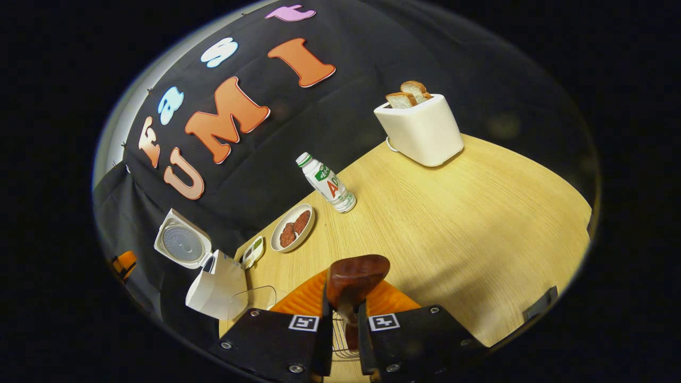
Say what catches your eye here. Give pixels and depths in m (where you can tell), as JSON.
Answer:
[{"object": "wire chopstick holder", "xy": [340, 340]}, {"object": "wooden spoon", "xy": [354, 279], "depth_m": 0.075}]

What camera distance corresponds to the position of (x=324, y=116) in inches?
22.74

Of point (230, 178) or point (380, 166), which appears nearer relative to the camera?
point (380, 166)

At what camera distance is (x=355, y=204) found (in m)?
0.449

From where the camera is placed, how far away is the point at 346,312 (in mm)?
91

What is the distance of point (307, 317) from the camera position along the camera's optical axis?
2.62 inches

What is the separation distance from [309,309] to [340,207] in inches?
14.37

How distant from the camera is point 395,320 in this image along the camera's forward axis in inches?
2.41

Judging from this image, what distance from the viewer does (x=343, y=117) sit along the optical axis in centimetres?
58.9

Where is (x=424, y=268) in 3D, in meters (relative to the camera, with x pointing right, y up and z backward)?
(0.125, -0.127, -0.215)

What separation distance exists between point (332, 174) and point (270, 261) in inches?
15.34

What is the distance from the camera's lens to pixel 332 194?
0.415 metres

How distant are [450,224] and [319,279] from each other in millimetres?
234

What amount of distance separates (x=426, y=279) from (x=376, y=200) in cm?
25.1

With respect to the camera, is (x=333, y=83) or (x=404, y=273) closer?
(x=404, y=273)

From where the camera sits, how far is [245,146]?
0.597 metres

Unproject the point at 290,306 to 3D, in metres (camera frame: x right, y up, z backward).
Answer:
(-0.032, -0.077, -0.080)

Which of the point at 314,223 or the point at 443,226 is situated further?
the point at 314,223
